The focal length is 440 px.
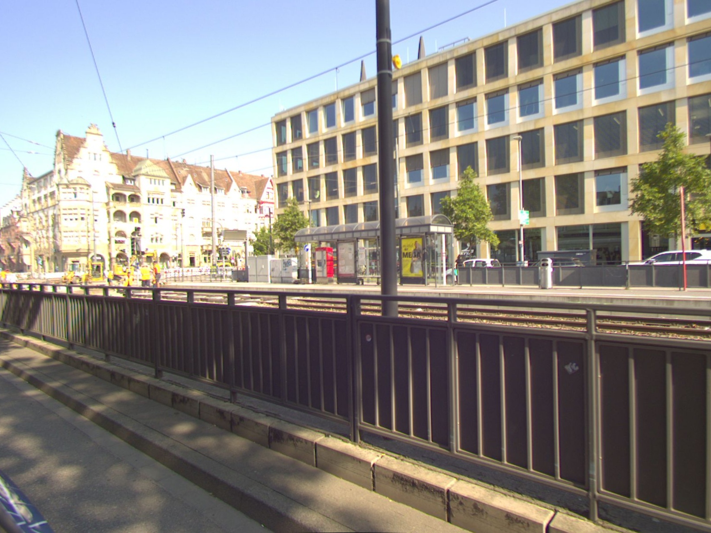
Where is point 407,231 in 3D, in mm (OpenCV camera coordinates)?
(2160, -1431, 18380)

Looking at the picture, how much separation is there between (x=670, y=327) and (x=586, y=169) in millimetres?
26533

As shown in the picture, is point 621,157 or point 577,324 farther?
point 621,157

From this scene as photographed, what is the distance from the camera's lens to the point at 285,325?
7.92 meters

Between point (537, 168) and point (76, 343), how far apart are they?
113ft

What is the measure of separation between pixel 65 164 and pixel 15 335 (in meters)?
79.3

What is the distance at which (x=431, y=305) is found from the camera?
1484 cm

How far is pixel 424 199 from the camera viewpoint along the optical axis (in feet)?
134

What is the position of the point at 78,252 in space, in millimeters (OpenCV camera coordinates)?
(-45790, -2304, 73175)

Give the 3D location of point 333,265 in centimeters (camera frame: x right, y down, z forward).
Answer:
(-118, -5, 2354)

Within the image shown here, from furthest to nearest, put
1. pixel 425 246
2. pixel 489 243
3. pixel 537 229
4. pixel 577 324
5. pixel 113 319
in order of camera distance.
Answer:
pixel 537 229
pixel 489 243
pixel 425 246
pixel 577 324
pixel 113 319

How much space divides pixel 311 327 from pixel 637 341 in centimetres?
552

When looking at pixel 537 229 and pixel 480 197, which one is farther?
pixel 537 229

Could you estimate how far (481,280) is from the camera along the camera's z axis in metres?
18.3

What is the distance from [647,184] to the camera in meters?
22.7

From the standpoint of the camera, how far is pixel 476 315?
41.4 ft

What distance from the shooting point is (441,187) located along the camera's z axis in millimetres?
39558

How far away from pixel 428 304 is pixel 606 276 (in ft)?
20.6

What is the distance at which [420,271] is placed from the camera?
20.0m

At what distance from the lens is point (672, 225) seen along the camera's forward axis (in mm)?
23172

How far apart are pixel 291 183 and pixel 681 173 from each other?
1534 inches

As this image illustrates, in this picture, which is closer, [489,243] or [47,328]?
[47,328]

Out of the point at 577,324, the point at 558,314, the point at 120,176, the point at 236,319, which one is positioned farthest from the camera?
the point at 120,176
